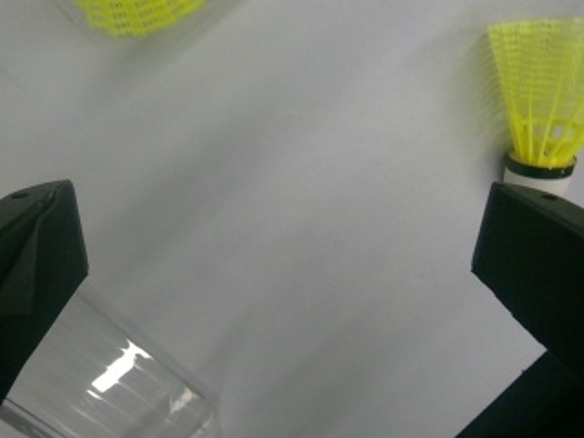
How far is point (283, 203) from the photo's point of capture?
176 mm

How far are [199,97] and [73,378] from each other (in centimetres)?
13.2

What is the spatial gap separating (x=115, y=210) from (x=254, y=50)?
0.281 feet

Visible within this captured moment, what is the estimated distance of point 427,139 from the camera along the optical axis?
0.624 feet

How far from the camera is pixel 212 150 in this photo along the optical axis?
16.2 cm

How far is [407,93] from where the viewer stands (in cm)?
18.2

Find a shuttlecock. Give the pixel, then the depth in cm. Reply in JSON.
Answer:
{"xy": [557, 90], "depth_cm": 15.7}

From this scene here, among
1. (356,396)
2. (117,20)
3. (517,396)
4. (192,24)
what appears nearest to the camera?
(117,20)

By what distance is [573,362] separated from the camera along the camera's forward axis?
70mm

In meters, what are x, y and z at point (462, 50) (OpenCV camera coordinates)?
(0.077, -0.077, 0.186)

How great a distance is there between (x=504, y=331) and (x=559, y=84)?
137 millimetres

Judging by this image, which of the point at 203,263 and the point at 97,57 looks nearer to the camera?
the point at 97,57

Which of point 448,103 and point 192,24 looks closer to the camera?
point 192,24

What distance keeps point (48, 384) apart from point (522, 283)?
180 mm

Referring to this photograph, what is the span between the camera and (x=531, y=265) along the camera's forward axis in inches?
3.12

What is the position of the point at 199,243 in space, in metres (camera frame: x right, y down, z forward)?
(-0.040, 0.011, 0.169)

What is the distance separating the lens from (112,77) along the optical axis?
14.5 cm

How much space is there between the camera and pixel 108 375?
6.65 inches
